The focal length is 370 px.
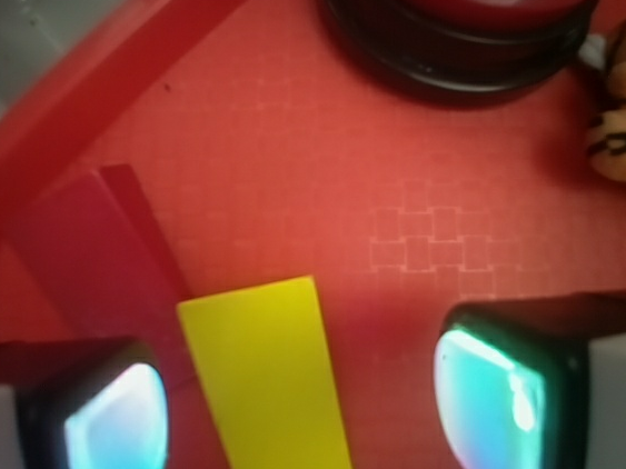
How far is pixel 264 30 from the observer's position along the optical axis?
111 mm

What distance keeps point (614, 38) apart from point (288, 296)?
0.12 m

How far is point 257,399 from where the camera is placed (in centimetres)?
8.3

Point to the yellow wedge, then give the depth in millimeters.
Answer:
[266, 385], 82 millimeters

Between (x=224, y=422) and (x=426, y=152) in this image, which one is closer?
(x=224, y=422)

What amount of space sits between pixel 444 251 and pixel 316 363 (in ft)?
0.16

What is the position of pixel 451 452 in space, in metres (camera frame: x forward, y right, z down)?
(0.095, 0.037, 0.058)

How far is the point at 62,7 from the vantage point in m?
0.17

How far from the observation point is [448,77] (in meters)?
0.10

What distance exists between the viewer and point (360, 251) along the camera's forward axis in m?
0.10

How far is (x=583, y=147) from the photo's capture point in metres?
0.11

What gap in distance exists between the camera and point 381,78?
0.354 feet

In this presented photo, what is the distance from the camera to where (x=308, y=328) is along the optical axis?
0.261 feet

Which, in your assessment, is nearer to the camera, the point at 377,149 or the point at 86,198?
the point at 86,198

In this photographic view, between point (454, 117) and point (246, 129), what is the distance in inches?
2.43

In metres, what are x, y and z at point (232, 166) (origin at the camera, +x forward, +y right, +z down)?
(0.106, -0.023, -0.020)

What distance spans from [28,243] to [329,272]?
3.05 inches
